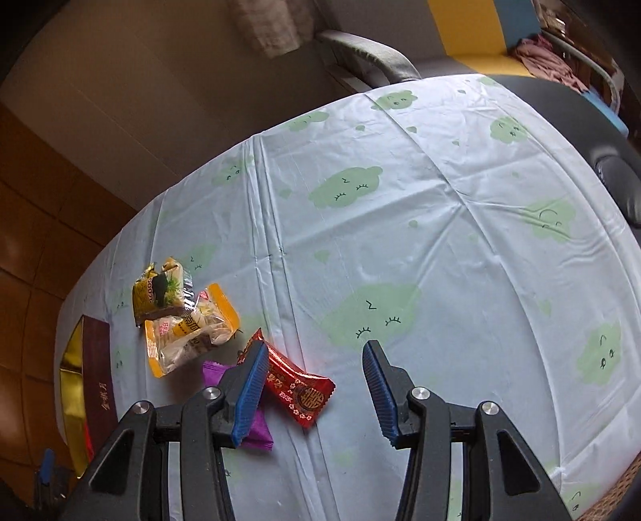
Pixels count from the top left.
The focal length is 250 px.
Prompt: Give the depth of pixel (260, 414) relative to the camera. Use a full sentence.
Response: Looking through the camera, pixel (260, 414) is about 161 millimetres away.

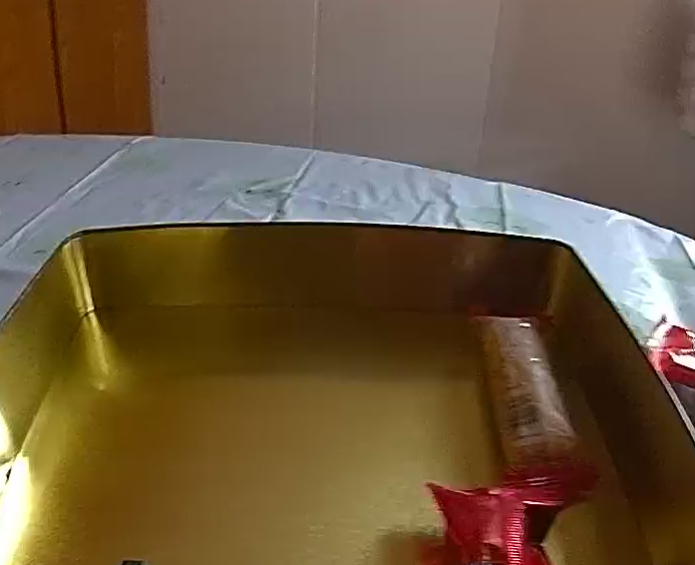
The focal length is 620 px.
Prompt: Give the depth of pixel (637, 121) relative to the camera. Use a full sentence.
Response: Looking through the camera, pixel (637, 121) is about 1259 millimetres away.

